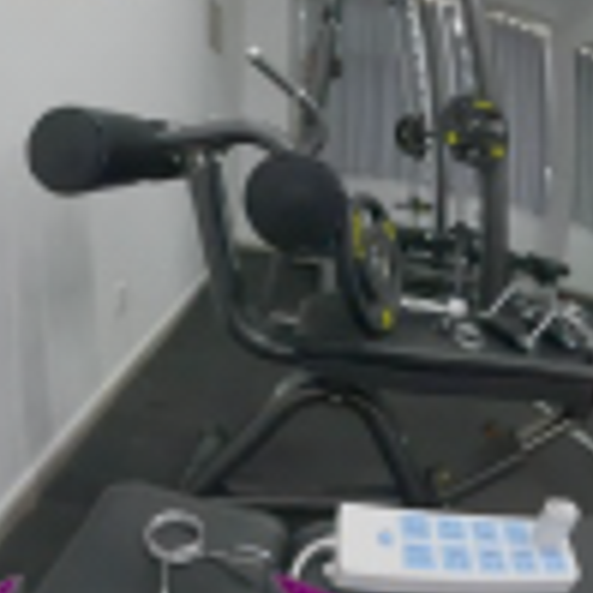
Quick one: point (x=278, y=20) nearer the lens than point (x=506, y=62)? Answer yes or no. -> yes
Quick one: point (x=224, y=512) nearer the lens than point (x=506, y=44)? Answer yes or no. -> yes
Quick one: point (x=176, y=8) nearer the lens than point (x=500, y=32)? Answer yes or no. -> yes
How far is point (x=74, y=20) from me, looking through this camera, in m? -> Depth: 1.16 meters.
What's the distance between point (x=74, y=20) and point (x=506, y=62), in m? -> Close to 4.39 meters.
